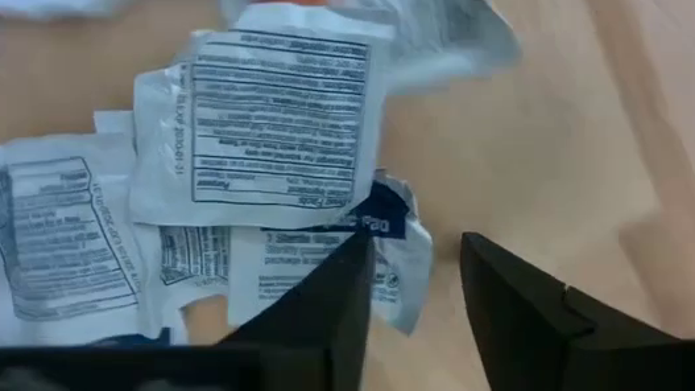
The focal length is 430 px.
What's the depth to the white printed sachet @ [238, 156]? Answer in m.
0.103 m
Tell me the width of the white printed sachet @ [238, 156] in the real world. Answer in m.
0.056 m
